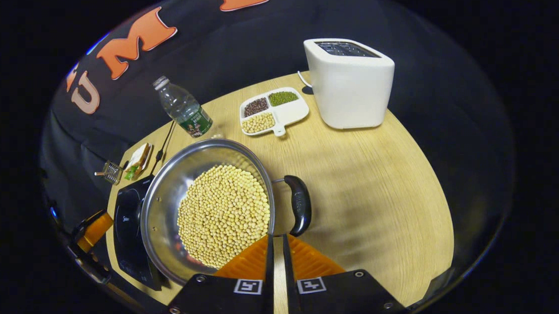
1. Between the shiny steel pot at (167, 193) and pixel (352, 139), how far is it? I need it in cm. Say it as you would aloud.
thirty-four centimetres
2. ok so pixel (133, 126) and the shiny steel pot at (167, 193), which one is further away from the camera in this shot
pixel (133, 126)
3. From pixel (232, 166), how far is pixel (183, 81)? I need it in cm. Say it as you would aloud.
fifty-three centimetres
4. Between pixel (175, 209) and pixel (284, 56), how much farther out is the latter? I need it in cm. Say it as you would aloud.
twenty-five centimetres
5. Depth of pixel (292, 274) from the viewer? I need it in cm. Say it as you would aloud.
seven centimetres
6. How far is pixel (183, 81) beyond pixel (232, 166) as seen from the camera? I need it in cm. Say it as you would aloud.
twenty-five centimetres
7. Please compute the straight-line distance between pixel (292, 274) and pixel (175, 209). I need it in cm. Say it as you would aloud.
twenty-seven centimetres
